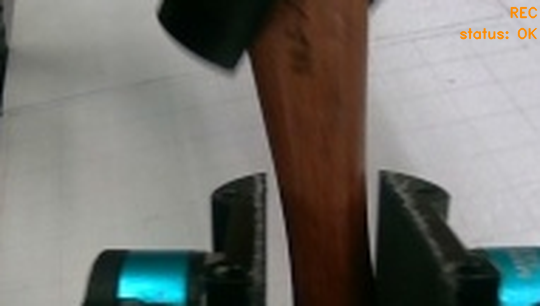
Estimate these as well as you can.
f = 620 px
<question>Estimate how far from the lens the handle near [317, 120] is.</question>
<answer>87 millimetres</answer>
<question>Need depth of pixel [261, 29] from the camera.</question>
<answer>79 millimetres</answer>
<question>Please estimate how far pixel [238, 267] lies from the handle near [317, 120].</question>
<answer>24 millimetres</answer>
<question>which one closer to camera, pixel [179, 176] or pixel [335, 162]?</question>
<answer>pixel [335, 162]</answer>
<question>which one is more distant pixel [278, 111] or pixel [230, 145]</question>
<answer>pixel [230, 145]</answer>
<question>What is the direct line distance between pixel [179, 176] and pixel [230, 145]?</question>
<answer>26 millimetres</answer>
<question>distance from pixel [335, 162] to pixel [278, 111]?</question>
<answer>11 millimetres</answer>
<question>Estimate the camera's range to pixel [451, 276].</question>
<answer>70 millimetres</answer>
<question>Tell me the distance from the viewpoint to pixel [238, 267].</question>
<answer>76 millimetres</answer>
